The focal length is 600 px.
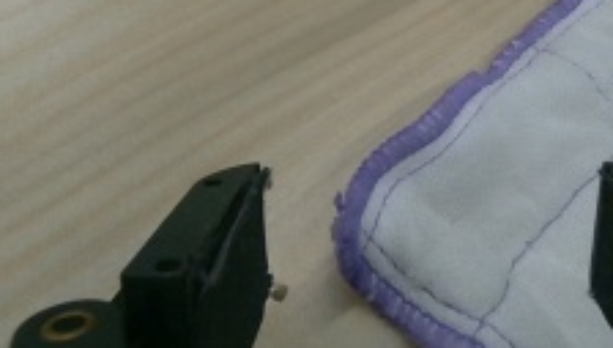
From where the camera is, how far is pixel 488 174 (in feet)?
0.49

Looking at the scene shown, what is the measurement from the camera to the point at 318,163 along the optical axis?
15.3 centimetres

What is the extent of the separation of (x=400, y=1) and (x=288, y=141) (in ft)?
0.19

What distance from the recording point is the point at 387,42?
0.17 metres

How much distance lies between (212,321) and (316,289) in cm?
6.5

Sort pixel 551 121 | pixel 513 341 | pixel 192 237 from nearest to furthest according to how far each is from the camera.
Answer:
pixel 192 237
pixel 513 341
pixel 551 121

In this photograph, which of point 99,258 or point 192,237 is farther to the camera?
point 99,258

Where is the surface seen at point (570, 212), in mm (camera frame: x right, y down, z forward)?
(68, 10, 145)

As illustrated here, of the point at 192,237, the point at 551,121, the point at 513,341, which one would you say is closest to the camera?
the point at 192,237

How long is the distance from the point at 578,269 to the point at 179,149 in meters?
0.10

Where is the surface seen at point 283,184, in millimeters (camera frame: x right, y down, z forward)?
(-5, 3, 150)

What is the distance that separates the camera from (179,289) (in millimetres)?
70

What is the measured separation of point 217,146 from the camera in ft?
0.51

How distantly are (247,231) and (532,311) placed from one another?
0.08 metres

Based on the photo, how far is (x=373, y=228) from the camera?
0.454ft

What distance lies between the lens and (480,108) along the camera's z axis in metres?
0.16

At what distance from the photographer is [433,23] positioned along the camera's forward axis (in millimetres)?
173

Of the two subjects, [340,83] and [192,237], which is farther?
[340,83]

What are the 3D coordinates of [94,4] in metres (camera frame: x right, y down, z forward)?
(-0.059, -0.048, 0.176)

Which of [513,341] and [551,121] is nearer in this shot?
[513,341]

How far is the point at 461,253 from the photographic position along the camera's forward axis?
0.14m

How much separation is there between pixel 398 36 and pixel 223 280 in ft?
0.37
